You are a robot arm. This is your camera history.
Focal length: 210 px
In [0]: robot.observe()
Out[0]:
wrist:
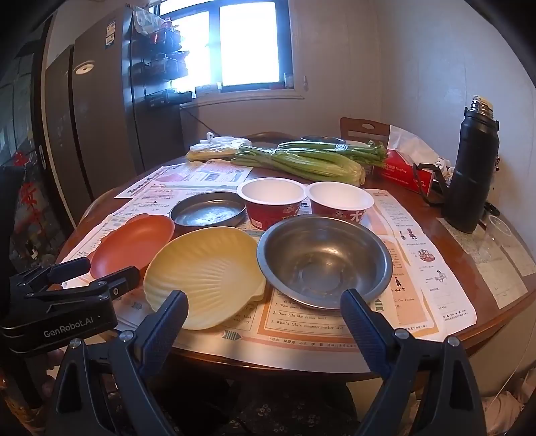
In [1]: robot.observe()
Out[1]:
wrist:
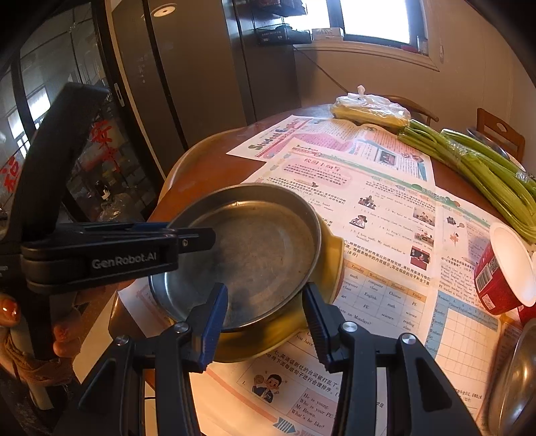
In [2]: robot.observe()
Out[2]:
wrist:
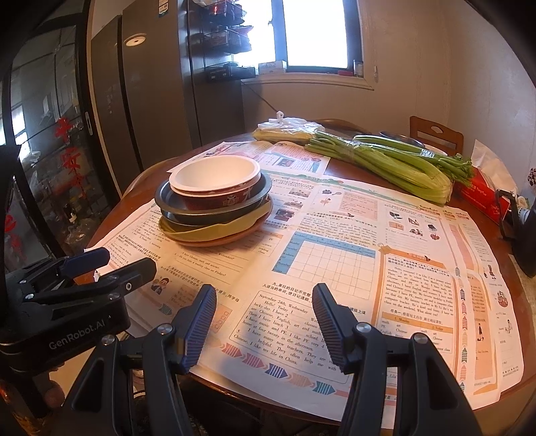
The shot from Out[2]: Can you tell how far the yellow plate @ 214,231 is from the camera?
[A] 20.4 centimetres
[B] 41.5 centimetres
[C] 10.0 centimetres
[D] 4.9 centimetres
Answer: A
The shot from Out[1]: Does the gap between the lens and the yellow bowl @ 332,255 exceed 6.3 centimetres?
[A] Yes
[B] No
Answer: A
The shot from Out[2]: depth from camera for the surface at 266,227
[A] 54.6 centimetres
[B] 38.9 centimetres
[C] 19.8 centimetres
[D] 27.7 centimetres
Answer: D
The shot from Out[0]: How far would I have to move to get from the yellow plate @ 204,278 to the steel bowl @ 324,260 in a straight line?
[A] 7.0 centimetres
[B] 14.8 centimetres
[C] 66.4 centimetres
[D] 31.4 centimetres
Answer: B
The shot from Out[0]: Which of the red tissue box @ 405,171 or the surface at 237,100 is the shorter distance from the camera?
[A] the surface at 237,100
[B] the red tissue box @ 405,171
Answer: B
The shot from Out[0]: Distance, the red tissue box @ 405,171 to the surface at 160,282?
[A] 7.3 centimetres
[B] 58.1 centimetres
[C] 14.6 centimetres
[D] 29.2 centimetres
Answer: B
